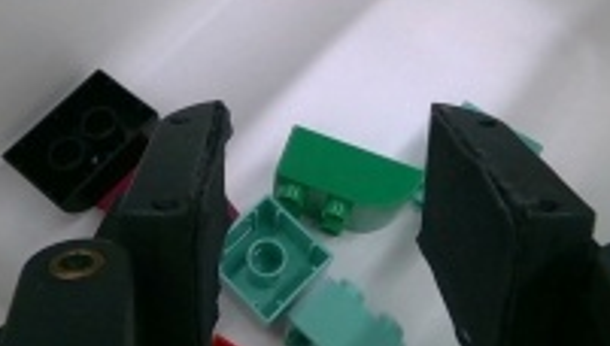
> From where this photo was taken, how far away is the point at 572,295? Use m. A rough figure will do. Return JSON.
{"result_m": 0.08}
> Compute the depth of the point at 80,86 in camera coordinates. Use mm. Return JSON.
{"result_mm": 250}
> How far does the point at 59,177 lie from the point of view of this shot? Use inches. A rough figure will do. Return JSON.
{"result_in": 9}
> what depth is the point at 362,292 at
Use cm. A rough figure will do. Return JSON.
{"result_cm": 24}
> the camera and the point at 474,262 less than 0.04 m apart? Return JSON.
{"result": false}
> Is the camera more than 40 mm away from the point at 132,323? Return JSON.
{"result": true}
